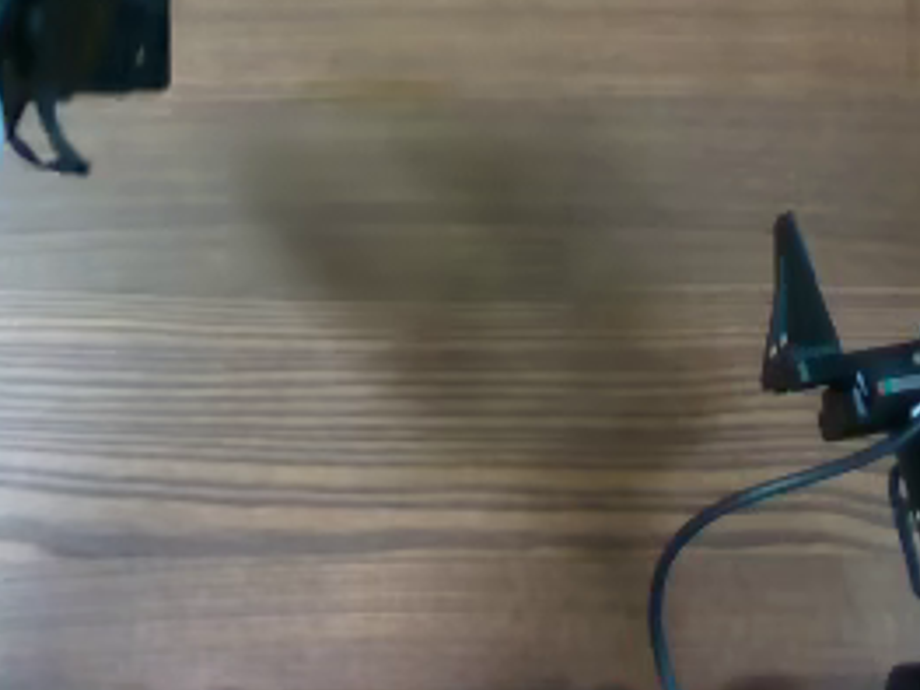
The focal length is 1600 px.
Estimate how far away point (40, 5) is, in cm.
49.4
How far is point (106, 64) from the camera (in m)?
0.67
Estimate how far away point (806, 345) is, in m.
0.68
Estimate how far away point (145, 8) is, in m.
0.67
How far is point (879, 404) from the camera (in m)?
0.68
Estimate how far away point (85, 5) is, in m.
0.53
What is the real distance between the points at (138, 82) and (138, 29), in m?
0.02
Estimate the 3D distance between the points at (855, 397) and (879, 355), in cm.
2.1
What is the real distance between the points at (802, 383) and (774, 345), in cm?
3.6
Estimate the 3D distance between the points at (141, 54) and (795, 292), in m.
0.30
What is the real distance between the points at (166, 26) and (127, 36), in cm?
1.7
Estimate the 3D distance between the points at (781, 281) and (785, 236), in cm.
2.3
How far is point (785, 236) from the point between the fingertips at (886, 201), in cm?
5.5
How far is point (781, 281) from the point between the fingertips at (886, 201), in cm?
6.2
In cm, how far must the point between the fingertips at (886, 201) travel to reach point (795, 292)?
7.5
